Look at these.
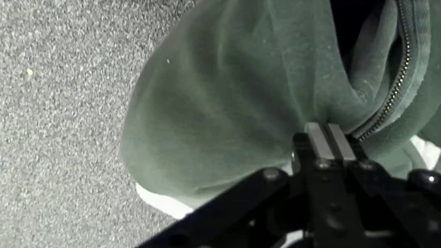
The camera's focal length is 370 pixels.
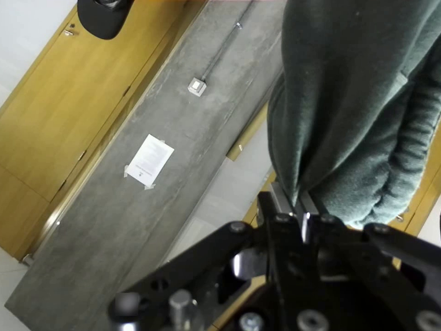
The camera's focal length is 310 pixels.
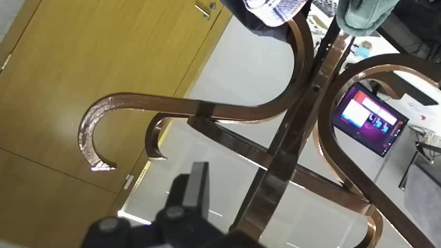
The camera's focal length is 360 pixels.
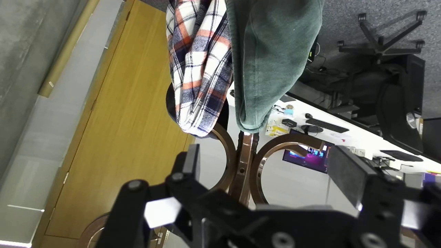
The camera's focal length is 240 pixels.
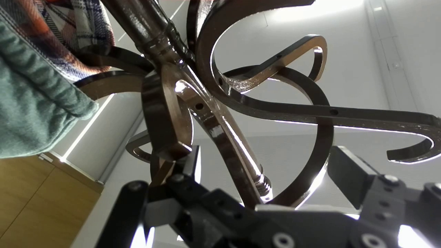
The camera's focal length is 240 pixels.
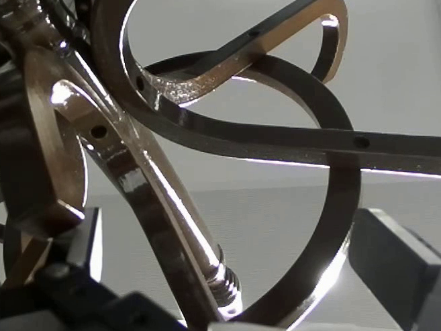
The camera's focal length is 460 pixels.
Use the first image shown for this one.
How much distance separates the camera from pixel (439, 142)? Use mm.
430 millimeters
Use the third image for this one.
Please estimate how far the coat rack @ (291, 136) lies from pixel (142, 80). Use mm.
2006 millimeters
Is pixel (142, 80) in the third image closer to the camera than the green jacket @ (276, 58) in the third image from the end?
no
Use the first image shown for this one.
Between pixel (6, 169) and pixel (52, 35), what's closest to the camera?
pixel (52, 35)
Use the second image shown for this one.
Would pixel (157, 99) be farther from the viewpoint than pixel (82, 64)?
no
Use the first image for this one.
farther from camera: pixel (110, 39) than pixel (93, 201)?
no
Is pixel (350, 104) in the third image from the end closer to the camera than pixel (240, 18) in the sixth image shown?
yes
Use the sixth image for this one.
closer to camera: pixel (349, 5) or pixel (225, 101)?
pixel (225, 101)
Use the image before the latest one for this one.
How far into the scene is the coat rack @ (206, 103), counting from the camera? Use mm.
252 millimeters
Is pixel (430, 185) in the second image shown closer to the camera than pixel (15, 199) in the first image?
no
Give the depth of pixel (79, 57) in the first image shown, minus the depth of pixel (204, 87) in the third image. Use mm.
-1458 millimeters
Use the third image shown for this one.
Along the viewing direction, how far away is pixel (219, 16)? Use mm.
2449 millimeters
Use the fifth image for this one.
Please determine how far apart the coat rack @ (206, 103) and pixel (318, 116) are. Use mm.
128 millimeters
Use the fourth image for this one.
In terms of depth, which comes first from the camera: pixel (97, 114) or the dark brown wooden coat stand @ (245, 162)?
the dark brown wooden coat stand @ (245, 162)
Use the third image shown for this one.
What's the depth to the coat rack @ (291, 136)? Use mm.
462 millimeters
